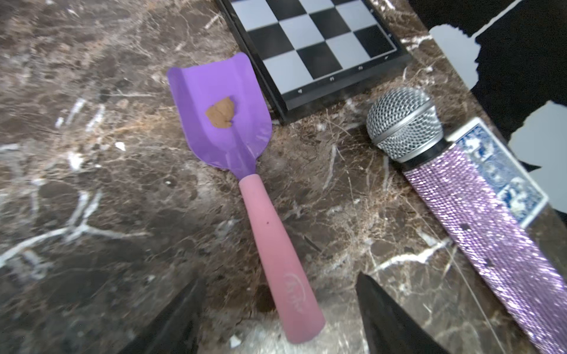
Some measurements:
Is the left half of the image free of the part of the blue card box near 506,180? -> yes
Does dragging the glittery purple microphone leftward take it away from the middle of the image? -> no
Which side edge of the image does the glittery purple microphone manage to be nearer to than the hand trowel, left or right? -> right
